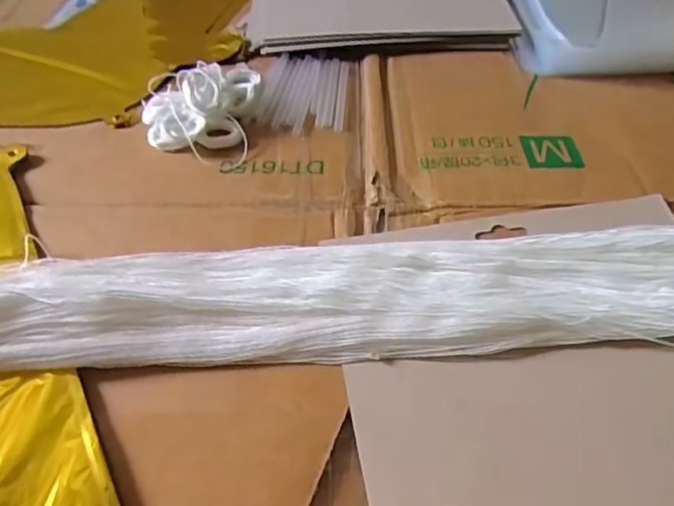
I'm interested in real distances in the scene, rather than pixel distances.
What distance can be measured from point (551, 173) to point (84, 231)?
27.0cm

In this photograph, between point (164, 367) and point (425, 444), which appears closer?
point (425, 444)

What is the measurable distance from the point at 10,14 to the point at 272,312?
1.447ft

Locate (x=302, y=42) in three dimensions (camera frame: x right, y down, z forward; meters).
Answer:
(-0.027, -0.165, 0.473)

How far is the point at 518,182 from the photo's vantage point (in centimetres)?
35.3

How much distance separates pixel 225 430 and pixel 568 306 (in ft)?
0.529

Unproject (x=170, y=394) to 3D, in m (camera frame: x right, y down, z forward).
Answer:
(-0.073, 0.062, 0.266)

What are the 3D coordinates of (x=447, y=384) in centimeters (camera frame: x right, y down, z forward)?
(4.9, 5.8, 26.7)

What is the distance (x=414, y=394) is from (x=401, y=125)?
198 millimetres

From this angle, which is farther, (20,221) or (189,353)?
(20,221)

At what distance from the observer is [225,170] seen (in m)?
0.372

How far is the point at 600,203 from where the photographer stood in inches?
13.24

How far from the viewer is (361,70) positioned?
17.70 inches

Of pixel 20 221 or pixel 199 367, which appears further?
pixel 20 221

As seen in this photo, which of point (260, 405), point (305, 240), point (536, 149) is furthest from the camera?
point (536, 149)

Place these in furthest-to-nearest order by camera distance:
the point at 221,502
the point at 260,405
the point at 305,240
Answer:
the point at 305,240 > the point at 260,405 > the point at 221,502

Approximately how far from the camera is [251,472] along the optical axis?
24.0 cm

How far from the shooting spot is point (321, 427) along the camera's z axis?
253mm

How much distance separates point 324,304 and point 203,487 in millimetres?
92

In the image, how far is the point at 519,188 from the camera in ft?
1.144

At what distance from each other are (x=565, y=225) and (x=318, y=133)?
0.165 metres

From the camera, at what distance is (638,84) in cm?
42.5

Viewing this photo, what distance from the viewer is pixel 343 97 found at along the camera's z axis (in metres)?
0.424
